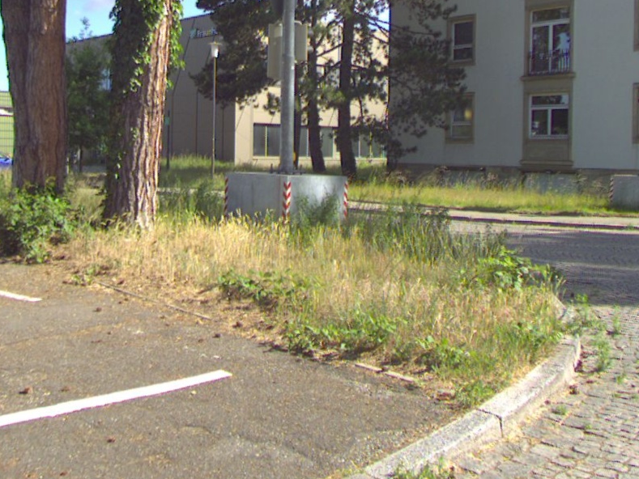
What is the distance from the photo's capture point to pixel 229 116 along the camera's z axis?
49627 mm

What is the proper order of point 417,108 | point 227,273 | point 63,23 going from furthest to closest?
point 417,108 > point 63,23 > point 227,273

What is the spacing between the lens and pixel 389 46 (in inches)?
1600

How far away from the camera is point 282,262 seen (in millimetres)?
8510

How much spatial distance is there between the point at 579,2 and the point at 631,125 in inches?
207

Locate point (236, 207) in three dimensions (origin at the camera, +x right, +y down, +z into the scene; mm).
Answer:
(-1325, -485, 12853)

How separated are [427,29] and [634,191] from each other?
52.1ft

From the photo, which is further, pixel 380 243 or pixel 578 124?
pixel 578 124

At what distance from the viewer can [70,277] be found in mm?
8012

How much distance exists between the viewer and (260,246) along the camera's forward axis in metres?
9.42

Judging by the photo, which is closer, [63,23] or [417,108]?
[63,23]

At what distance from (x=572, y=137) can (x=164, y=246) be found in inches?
1118

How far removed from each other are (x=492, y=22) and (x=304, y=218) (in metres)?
29.6

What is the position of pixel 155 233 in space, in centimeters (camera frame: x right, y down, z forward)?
(-210, -6, 1017)

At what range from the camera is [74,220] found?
1043 centimetres

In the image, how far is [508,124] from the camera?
1450 inches

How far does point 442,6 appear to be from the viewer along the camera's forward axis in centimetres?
3854

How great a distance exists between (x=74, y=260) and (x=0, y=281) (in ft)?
3.83

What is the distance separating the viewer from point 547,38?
37347 mm

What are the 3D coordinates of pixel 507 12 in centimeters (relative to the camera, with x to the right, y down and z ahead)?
(813, -960, 3640)

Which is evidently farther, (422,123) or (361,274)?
(422,123)

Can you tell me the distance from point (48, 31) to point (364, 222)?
493cm

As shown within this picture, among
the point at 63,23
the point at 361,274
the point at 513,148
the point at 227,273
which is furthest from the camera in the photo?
the point at 513,148
